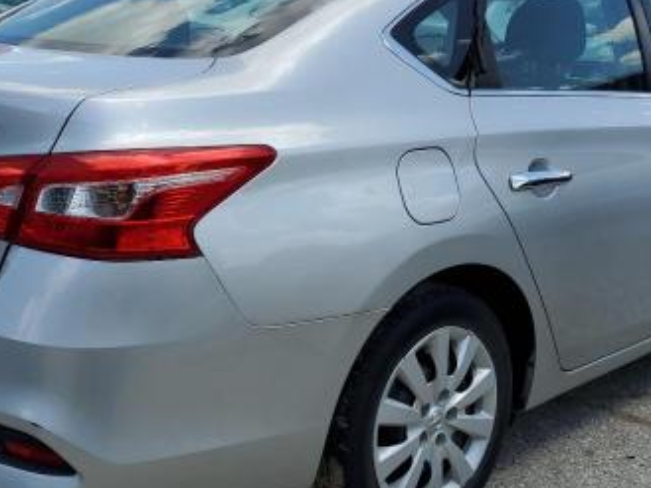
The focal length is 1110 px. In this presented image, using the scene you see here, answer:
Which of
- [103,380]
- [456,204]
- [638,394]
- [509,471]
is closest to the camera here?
[103,380]

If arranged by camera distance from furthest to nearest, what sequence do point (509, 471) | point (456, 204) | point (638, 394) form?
point (638, 394) > point (509, 471) > point (456, 204)

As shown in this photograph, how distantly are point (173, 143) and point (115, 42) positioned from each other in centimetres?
68

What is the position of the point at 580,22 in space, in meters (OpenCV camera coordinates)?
(0.77, -0.67, 3.37)

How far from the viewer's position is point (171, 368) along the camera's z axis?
222 centimetres

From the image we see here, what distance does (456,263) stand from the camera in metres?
2.70

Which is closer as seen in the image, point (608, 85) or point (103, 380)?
point (103, 380)

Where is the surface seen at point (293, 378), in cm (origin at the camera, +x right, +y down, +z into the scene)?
(-7, 29, 241)

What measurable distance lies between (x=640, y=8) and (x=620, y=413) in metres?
1.37

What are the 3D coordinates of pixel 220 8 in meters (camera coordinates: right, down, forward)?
(-0.27, -0.61, 2.86)

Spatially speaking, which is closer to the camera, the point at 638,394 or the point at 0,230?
the point at 0,230

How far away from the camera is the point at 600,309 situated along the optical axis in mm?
3297

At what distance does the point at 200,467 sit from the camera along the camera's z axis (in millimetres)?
2331

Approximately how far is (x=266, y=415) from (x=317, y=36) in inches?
35.2

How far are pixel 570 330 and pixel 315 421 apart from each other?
1.03 m

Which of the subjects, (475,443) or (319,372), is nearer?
(319,372)

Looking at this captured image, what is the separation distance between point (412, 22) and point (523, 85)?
1.43ft

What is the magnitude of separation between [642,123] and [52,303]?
6.60 ft

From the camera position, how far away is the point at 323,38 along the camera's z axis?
8.60 ft

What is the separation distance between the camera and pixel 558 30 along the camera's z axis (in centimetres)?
329

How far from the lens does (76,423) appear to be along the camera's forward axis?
218cm

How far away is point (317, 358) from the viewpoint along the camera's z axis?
7.98ft

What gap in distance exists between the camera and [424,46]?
282 cm
